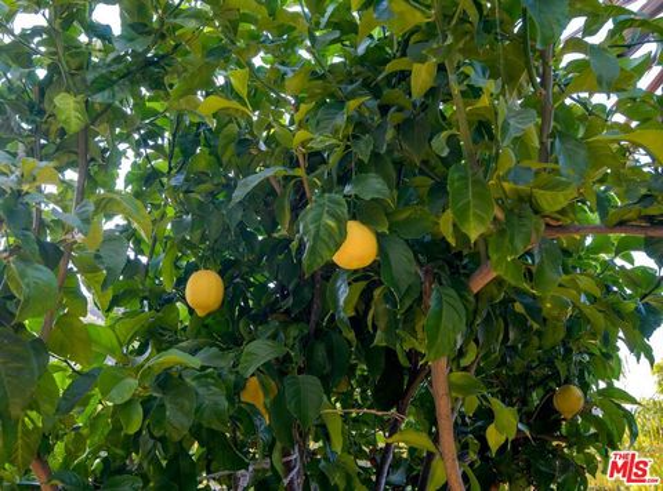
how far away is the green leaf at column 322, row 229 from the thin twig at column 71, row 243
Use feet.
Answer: 1.2 ft
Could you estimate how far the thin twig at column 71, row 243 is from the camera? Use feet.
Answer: 5.2 ft
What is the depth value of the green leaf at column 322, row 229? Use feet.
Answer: 5.0 ft
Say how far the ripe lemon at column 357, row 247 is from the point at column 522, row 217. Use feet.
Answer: 0.8 ft
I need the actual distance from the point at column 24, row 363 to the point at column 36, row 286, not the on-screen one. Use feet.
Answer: 0.4 ft
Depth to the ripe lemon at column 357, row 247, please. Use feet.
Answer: 5.3 ft
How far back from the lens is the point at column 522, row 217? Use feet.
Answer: 5.0 ft
